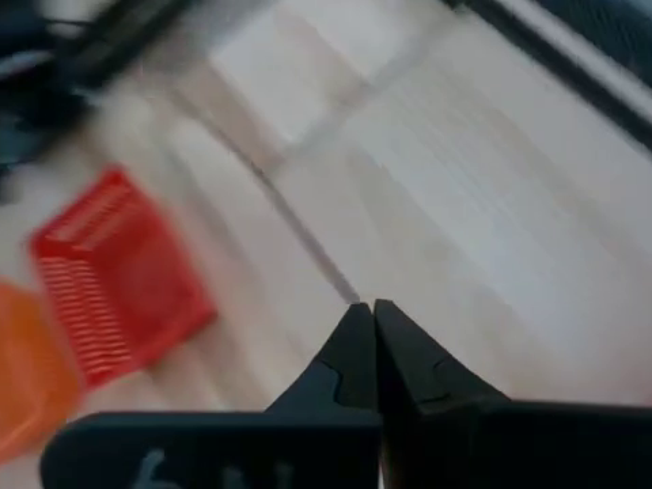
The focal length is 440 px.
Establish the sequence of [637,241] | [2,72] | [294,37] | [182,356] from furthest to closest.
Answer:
1. [294,37]
2. [182,356]
3. [2,72]
4. [637,241]

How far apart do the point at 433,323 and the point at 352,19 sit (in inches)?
11.74

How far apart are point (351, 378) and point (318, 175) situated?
10.99 inches

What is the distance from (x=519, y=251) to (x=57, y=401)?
40.6cm

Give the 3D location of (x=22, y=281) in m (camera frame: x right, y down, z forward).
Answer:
(-0.313, 0.039, 0.450)

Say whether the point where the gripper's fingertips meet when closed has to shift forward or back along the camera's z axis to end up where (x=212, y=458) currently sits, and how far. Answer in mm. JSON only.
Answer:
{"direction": "back", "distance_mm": 74}

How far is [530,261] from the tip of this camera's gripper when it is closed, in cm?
21.0

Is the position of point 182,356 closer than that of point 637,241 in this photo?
No

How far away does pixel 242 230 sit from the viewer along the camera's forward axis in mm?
395

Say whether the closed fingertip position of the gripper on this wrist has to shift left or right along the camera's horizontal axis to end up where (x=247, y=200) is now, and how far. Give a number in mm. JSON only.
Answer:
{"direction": "left", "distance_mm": 81}

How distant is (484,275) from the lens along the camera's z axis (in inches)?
11.29

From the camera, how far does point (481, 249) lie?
29.1 cm

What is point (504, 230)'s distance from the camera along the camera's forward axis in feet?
0.951

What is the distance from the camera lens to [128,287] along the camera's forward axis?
404 millimetres

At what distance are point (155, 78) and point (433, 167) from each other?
0.325m

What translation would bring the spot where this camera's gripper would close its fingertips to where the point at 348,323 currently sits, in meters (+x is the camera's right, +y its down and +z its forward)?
(-0.006, -0.003, -0.018)

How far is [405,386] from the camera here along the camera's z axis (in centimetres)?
6.9

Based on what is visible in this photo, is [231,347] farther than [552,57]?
Yes

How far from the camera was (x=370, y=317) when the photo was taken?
0.312ft

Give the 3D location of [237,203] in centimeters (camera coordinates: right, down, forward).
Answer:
(-8.1, -3.8, 40.4)

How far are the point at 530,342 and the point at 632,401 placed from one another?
2.38 inches

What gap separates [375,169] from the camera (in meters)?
0.326

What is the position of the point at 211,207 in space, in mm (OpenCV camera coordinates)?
(-106, -35, 410)

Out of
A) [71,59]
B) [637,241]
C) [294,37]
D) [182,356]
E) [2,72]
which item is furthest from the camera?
[71,59]

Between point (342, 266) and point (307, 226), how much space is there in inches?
1.64

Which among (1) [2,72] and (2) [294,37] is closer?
(1) [2,72]

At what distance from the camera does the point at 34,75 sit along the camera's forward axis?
332 millimetres
